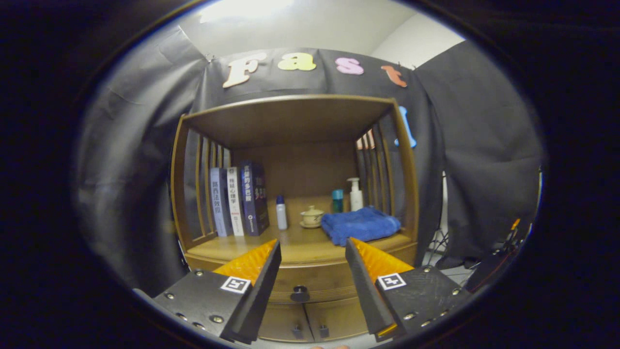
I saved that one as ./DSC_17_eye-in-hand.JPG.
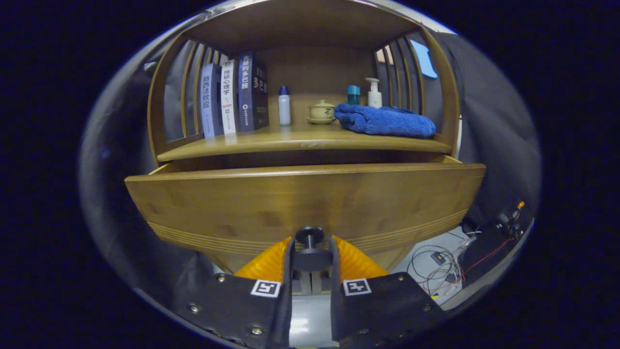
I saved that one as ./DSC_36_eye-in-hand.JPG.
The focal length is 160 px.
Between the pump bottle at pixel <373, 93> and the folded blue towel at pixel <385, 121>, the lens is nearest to the folded blue towel.
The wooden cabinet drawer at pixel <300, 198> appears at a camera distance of 5.1 in.
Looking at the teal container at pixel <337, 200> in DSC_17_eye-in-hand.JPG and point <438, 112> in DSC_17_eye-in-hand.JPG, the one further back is point <438, 112> in DSC_17_eye-in-hand.JPG.
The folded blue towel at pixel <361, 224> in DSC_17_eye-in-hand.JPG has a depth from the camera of 14.2 in.
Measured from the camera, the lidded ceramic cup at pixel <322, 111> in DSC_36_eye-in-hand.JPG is 15.2 in away.
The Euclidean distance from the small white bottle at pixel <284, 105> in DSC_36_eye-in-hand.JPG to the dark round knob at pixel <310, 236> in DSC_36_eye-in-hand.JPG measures 15.6 in.
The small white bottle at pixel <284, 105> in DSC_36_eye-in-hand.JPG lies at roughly 15.2 in from the camera.
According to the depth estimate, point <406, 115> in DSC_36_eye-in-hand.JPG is 9.2 in from the camera.
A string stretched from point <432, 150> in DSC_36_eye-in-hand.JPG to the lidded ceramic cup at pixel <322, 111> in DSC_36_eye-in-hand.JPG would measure 11.6 in.
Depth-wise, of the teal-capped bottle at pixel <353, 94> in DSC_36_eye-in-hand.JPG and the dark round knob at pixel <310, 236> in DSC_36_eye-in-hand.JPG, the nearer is the dark round knob.
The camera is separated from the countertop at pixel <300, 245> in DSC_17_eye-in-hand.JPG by 14.7 in.
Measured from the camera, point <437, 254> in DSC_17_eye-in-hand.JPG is 36.7 in away.
